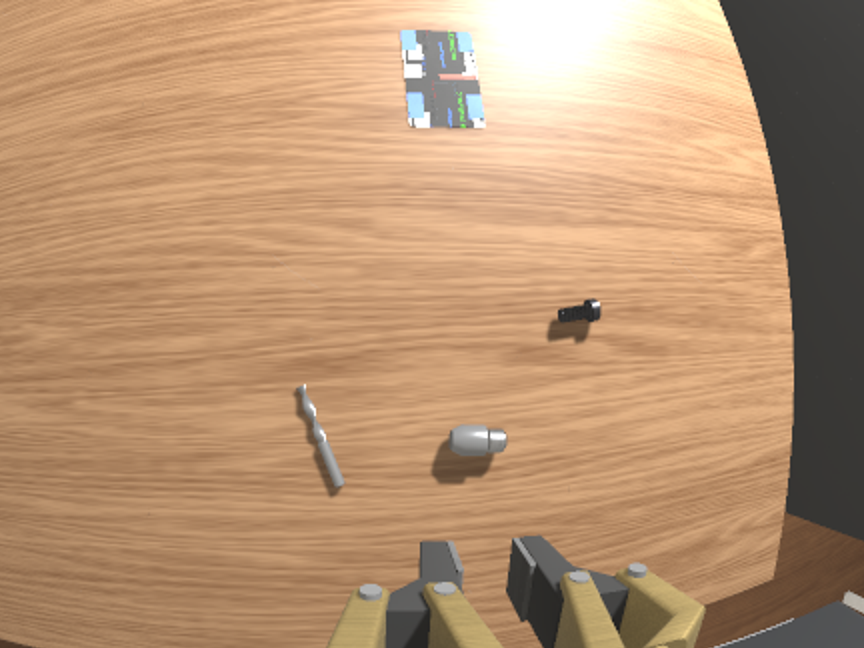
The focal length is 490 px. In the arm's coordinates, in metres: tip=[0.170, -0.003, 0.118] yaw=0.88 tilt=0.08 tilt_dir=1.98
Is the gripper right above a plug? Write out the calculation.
Plug: at (477, 441)
Spot straight below the gripper: (403, 442)
Offset right in the picture ≈ 0.044 m
Offset up in the picture ≈ 0.004 m
Picture right, in the arm's axes = (cos(yaw), sin(yaw)) = (cos(0.88), sin(0.88)) = (0.637, 0.771)
Picture up, in the arm's axes = (-sin(yaw), cos(yaw)) = (-0.771, 0.637)
Move = offset right × picture right + offset up × picture up = 0.044 × (0.637, 0.771) + 0.004 × (-0.771, 0.637) = (0.025, 0.036) m
New position = tip + move = (0.170, -0.003) + (0.025, 0.036) = (0.195, 0.033) m
Distance to move = √(0.025² + 0.036²) = 0.044 m
Lined up (within 0.02 m)? 0.044 ≥ 0.02, so no
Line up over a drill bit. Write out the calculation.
Drill bit: at (321, 439)
Spot straight below the gripper: (403, 442)
Offset right in the picture ≈ -0.052 m
Offset up in the picture ≈ 0.004 m
Picture right, in the arm's axes = (cos(yaw), sin(yaw)) = (cos(0.88), sin(0.88)) = (0.637, 0.771)
Picture up, in the arm's axes = (-sin(yaw), cos(yaw)) = (-0.771, 0.637)
Move = offset right × picture right + offset up × picture up = -0.052 × (0.637, 0.771) + 0.004 × (-0.771, 0.637) = (-0.036, -0.038) m
New position = tip + move = (0.170, -0.003) + (-0.036, -0.038) = (0.134, -0.041) m
Distance to move = √((-0.036)² + (-0.038)²) = 0.052 m
Lined up to begin with (within 0.02 m)? 0.052 ≥ 0.02, so no
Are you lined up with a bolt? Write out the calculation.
Bolt: at (581, 313)
Spot straight below the gripper: (403, 442)
Offset right in the picture ≈ 0.118 m
Offset up in the picture ≈ 0.085 m
Picture right, in the arm's axes = (cos(yaw), sin(yaw)) = (cos(0.88), sin(0.88)) = (0.637, 0.771)
Picture up, in the arm's axes = (-sin(yaw), cos(yaw)) = (-0.771, 0.637)
Move = offset right × picture right + offset up × picture up = 0.118 × (0.637, 0.771) + 0.085 × (-0.771, 0.637) = (0.010, 0.145) m
New position = tip + move = (0.170, -0.003) + (0.010, 0.145) = (0.180, 0.142) m
Distance to move = √(0.010² + 0.145²) = 0.145 m
Lined up (within 0.02 m)? 0.145 ≥ 0.02, so no
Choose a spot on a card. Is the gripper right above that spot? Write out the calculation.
Card: at (441, 81)
Spot straight below the gripper: (403, 442)
Offset right in the picture ≈ 0.030 m
Offset up in the picture ≈ 0.253 m
Picture right, in the arm's axes = (cos(yaw), sin(yaw)) = (cos(0.88), sin(0.88)) = (0.637, 0.771)
Picture up, in the arm's axes = (-sin(yaw), cos(yaw)) = (-0.771, 0.637)
Move = offset right × picture right + offset up × picture up = 0.030 × (0.637, 0.771) + 0.253 × (-0.771, 0.637) = (-0.176, 0.184) m
New position = tip + move = (0.170, -0.003) + (-0.176, 0.184) = (-0.006, 0.181) m
Distance to move = √((-0.176)² + 0.184²) = 0.255 m
Lined up (within 0.02 m)? 0.255 ≥ 0.02, so no
